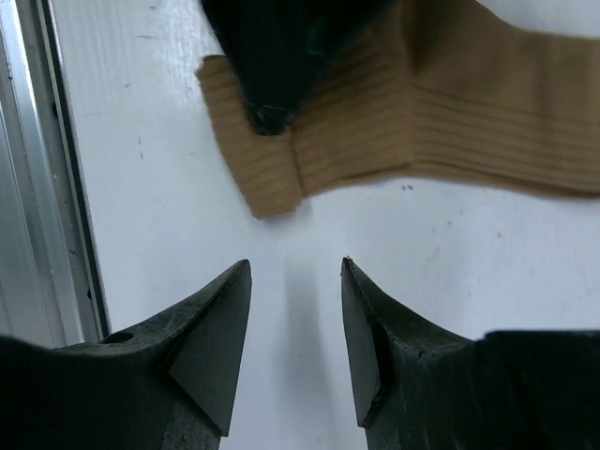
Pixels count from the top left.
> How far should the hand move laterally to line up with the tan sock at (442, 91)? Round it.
Right 7 centimeters
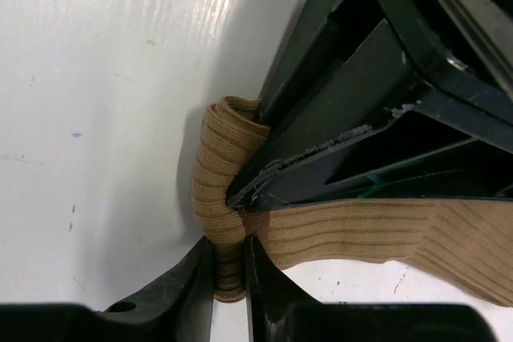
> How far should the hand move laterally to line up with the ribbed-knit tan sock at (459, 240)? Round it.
Right 13 centimeters
